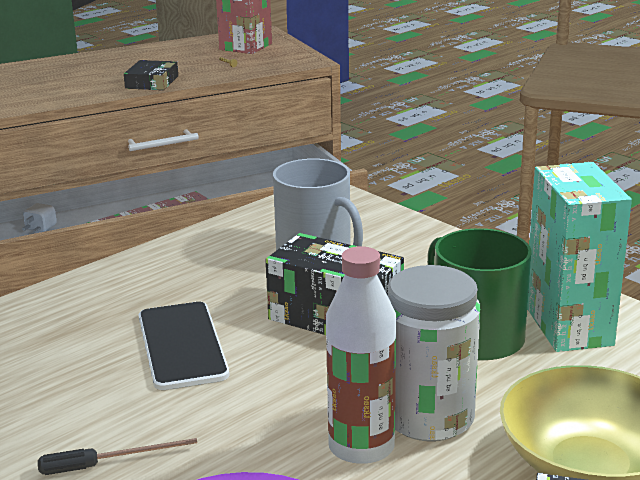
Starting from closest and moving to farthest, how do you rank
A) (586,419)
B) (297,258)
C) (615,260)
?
(586,419)
(615,260)
(297,258)

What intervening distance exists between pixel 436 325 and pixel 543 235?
234mm

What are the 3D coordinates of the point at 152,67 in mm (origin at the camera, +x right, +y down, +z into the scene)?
(-282, -291, 1850)

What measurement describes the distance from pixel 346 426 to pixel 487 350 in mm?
208

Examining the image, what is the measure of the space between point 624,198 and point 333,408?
336 millimetres

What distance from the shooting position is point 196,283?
121.0 centimetres

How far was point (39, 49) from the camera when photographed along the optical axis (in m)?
2.571

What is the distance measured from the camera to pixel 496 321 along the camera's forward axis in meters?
1.039

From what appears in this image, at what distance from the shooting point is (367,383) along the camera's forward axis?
883mm

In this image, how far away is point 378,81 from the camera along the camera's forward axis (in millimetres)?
3850

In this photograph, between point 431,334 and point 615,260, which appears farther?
point 615,260

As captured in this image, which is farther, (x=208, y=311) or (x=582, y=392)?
(x=208, y=311)

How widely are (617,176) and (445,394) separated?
7.443 feet

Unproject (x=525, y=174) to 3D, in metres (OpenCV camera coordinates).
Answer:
(0.440, -0.140, 2.352)

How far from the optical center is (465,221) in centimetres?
280.3

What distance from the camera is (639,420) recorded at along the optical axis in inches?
36.78

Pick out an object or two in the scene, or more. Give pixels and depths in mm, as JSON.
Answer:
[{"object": "phone", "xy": [182, 346], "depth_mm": 1075}, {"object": "jar", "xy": [435, 351], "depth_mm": 896}]

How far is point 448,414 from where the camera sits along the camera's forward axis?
926mm
